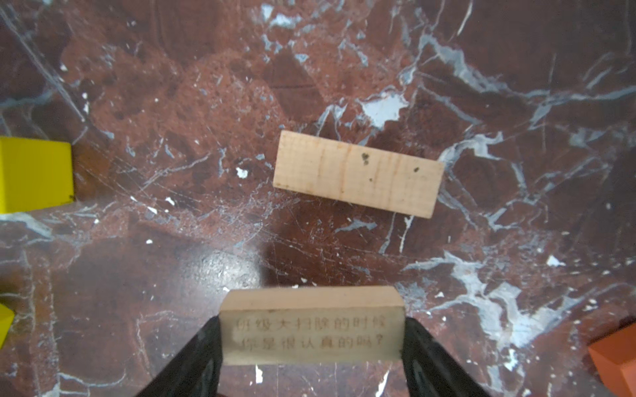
What is the real-world size of the engraved tan plank located at (376, 178) at its longest?
7.5 centimetres
How far into the scene is the engraved tan plank located at (376, 178), counting from the camera?
10.2 centimetres
